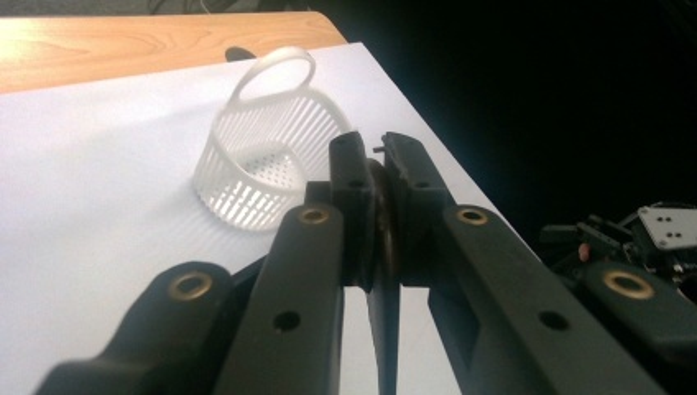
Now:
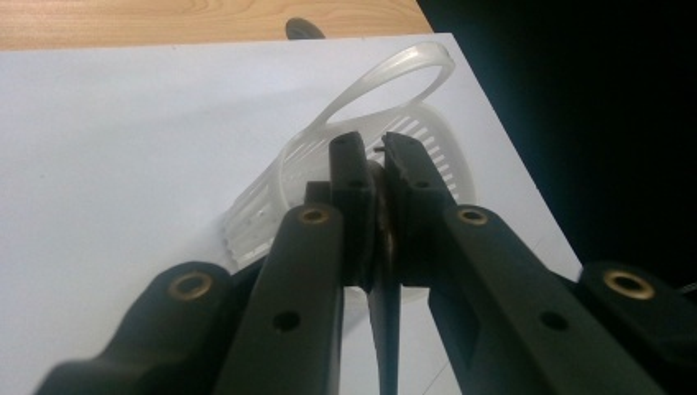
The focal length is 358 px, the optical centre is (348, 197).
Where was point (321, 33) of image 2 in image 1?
[253, 55]
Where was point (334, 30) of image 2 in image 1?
[264, 51]
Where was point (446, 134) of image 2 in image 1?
[334, 107]
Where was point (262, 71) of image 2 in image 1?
[209, 85]
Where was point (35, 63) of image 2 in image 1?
[60, 94]
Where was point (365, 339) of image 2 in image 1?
hidden
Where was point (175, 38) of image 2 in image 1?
[144, 71]
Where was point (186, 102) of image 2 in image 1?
[158, 110]
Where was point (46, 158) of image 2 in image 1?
[77, 149]
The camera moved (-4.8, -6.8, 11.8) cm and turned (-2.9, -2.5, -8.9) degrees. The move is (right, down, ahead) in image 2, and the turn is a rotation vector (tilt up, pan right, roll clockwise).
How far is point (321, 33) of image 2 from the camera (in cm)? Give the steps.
Match in image 1: (253, 55)
Lens distortion: small
With the camera's turn undone = (253, 55) rotated by (2.9, 2.5, 8.9) degrees = (292, 23)
Disparity in x = 292 - 321 = -29 px
Pixels from centre = 292 - 348 = -56 px
Depth = (focal length * move right - pixels from centre * move ahead) / disparity = (358 * (-4.8) - (-56) * 11.8) / (-29) = (-1718.4 - (-660.8)) / (-29) = -1057.6 / (-29) = 36.5 cm
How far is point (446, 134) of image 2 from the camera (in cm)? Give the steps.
Match in image 1: (334, 107)
Lens distortion: small
With the camera's turn undone = (334, 107) rotated by (2.9, 2.5, 8.9) degrees = (365, 88)
Disparity in x = 365 - 446 = -81 px
Pixels from centre = 365 - 348 = 17 px
Depth = (focal length * move right - pixels from centre * move ahead) / disparity = (358 * (-4.8) - 17 * 11.8) / (-81) = (-1718.4 - 200.6) / (-81) = -1919 / (-81) = 23.7 cm
